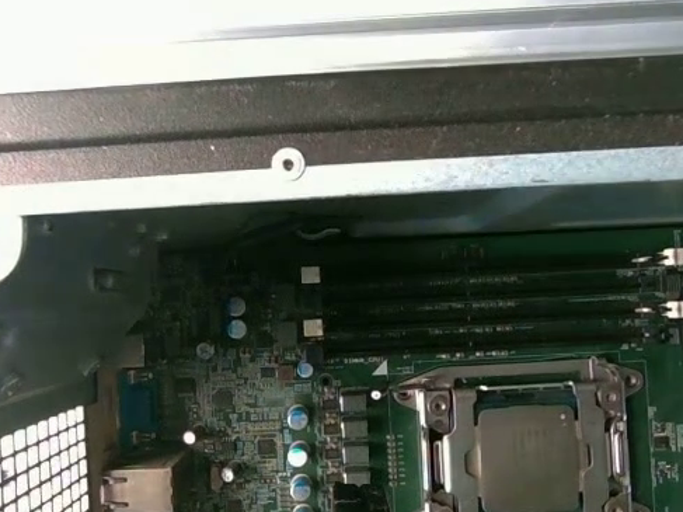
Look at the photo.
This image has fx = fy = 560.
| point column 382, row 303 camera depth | 22.9 centimeters. |
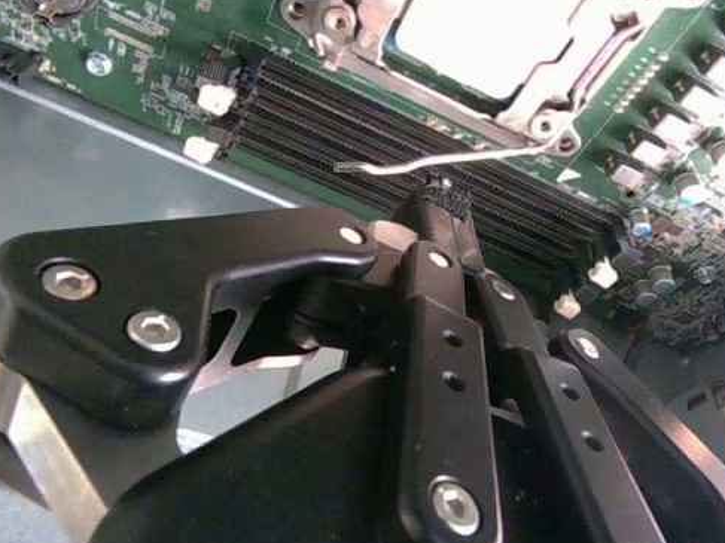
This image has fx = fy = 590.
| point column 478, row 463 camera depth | 7.0 centimeters. |
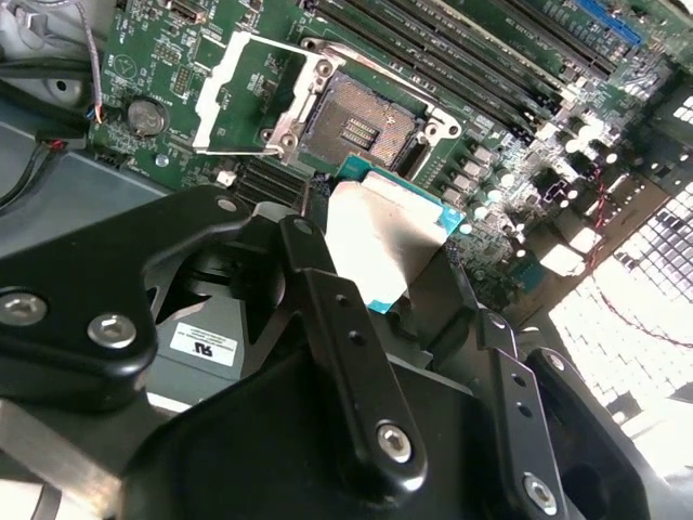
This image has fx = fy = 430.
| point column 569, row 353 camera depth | 25.6 centimeters. |
